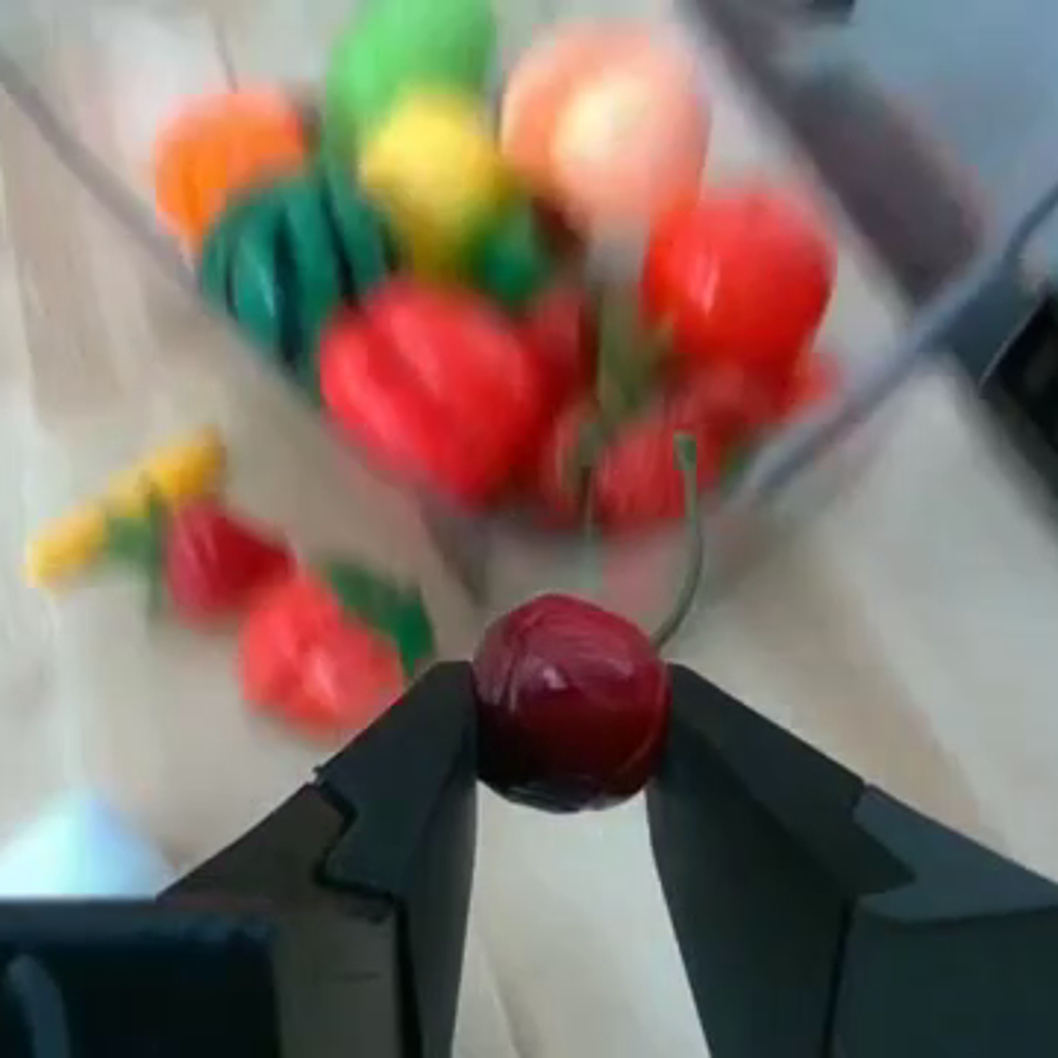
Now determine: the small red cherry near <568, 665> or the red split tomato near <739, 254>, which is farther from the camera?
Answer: The red split tomato
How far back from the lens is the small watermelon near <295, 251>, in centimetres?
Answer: 25.3 centimetres
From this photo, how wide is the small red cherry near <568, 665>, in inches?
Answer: 0.7 inches
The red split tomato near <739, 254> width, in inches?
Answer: 2.0 inches
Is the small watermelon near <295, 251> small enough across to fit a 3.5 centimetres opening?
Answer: No
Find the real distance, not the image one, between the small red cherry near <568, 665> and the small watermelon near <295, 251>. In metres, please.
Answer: 0.190 metres
